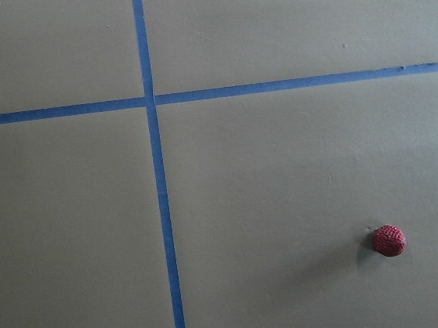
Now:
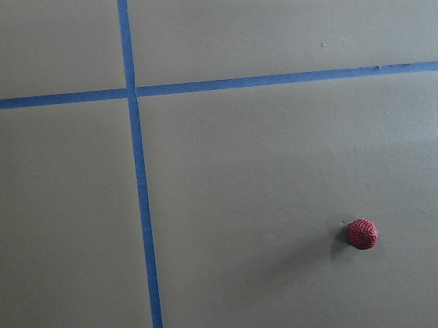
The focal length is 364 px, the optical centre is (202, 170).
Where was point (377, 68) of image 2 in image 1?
[401, 68]
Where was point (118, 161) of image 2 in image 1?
[138, 171]
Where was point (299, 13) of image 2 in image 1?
[319, 14]
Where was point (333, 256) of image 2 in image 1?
[359, 263]
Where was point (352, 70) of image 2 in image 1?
[375, 72]
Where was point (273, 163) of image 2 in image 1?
[296, 169]
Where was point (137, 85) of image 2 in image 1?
[155, 93]
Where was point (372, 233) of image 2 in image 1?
[400, 240]
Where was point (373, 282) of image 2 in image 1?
[401, 289]
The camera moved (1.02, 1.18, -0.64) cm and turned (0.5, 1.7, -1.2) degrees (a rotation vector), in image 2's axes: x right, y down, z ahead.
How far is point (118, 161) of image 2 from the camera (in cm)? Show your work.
In image 1: (138, 171)
Lens distortion: small
With the camera's turn undone = (138, 171) rotated by (-0.5, -1.7, 1.2) degrees = (127, 173)
Shift in y = 173 - 161 = 12 px
Pixels from centre = 173 - 170 = 3 px
Depth = (focal length * move down - pixels from centre * move ahead) / shift = (364 * 1.18 - 3 * (-0.64)) / 12 = (429.52 - (-1.92)) / 12 = 431.44 / 12 = 36.0 cm
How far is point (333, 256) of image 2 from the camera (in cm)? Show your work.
In image 1: (359, 263)
Lens distortion: small
With the camera's turn undone = (359, 263) rotated by (-0.5, -1.7, 1.2) degrees = (345, 268)
Shift in x = 345 - 333 = 12 px
Pixels from centre = 345 - 202 = 143 px
Depth = (focal length * move right - pixels from centre * move ahead) / shift = (364 * 1.02 - 143 * (-0.64)) / 12 = (371.28 - (-91.52)) / 12 = 462.8 / 12 = 38.6 cm
